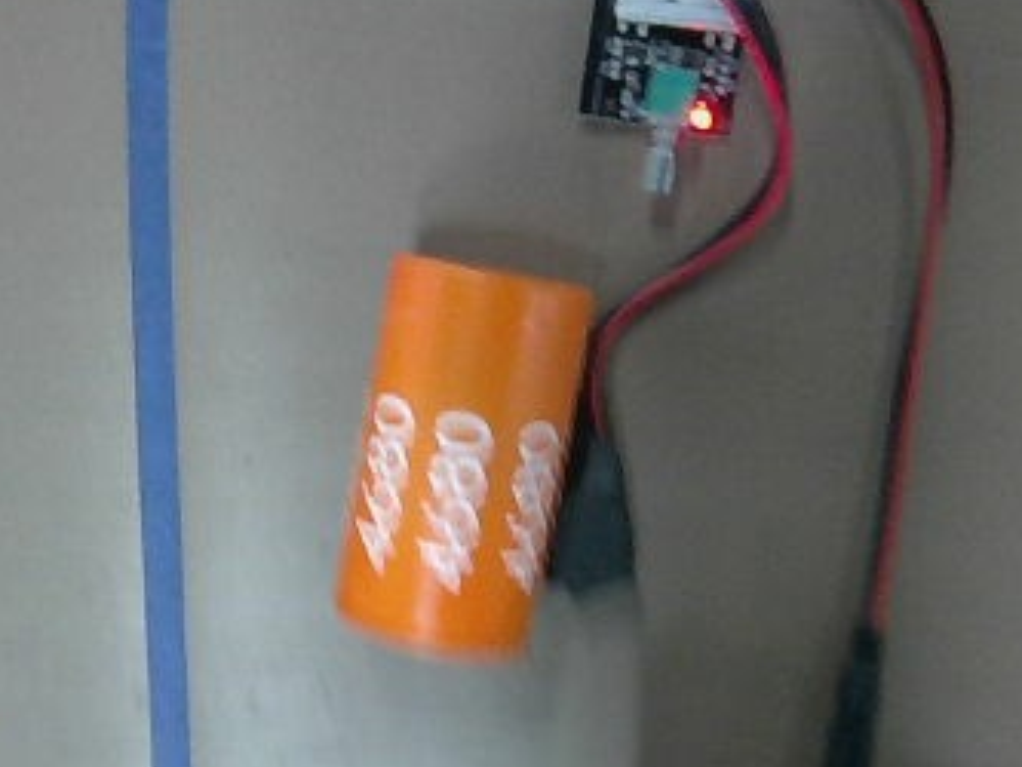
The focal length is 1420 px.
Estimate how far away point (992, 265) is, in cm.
33.0
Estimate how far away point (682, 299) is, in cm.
33.7
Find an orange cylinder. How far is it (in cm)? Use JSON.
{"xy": [477, 378], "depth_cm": 30.8}
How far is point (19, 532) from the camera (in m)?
0.36
